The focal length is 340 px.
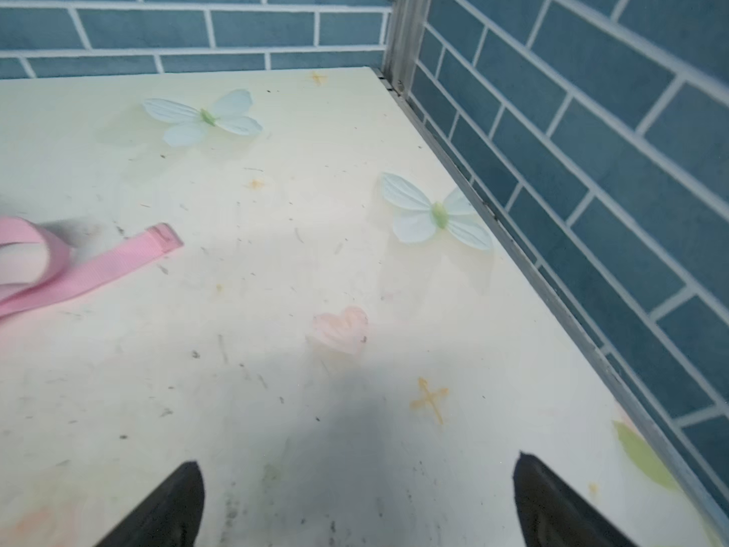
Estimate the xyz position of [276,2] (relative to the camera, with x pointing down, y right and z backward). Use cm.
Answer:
(-29.0, -10.1, -39.2)

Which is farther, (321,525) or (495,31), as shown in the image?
(495,31)

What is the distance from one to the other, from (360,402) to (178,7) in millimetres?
423

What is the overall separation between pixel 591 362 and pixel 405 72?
41.3cm

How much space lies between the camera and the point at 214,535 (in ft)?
0.484

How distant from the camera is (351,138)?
352mm

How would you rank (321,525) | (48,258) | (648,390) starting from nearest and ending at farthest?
1. (321,525)
2. (48,258)
3. (648,390)

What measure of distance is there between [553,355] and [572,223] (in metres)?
0.125

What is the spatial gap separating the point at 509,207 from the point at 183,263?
1.023 ft

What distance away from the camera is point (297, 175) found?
1.001 ft

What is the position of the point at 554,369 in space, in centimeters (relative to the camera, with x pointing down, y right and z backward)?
(6.0, 12.5, -22.7)

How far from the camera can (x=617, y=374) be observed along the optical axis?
28.4cm

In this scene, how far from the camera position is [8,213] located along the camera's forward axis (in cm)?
23.4

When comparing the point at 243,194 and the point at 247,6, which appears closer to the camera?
the point at 243,194

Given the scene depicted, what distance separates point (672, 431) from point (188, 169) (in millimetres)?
424

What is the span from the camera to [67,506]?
14.5cm

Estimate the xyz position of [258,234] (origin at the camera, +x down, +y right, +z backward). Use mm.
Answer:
(-27, -81, -257)

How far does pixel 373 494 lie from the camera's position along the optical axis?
0.167m

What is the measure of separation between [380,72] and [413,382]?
0.435 m

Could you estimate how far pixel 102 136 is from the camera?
298 mm

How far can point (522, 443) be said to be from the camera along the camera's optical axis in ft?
0.638

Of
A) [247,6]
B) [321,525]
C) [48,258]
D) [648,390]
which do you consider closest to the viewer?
[321,525]

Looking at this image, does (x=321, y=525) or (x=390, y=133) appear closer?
(x=321, y=525)
